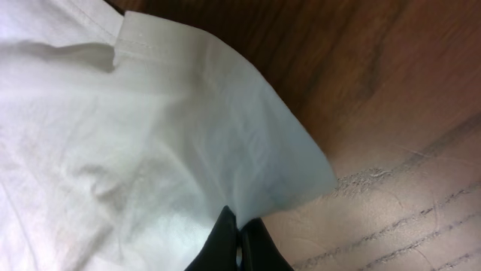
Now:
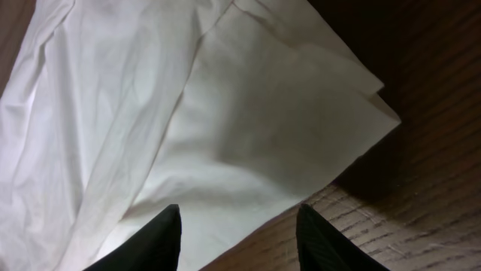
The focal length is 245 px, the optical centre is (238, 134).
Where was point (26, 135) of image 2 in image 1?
out of view
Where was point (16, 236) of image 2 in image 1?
out of view
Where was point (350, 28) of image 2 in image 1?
out of view
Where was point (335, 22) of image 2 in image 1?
out of view
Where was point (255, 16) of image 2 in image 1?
out of view
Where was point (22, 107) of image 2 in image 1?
out of view
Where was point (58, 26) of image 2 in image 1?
out of view
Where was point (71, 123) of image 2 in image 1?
out of view
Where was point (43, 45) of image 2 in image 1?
out of view
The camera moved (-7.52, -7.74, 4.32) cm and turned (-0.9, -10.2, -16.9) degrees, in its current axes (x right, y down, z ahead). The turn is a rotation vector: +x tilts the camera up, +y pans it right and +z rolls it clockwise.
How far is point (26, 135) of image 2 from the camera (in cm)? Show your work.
Same point in image 1: out of view, so can't triangulate
Depth by eye ~ 27.4 cm
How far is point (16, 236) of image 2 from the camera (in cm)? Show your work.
Same point in image 1: out of view, so can't triangulate
Depth by eye ~ 31.9 cm
